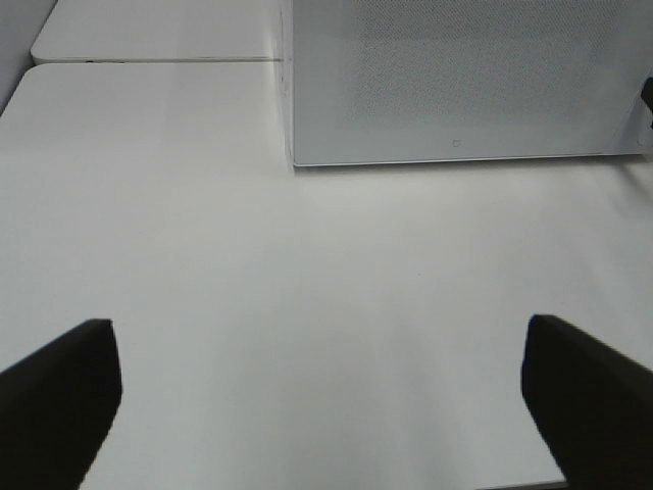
1. is it lined up with the microwave at <389, 81> within 5cm or not
(Y/N)
N.
2. Distance from the jaw tips to the microwave at <389, 81> along the approach axis?
37.0cm.
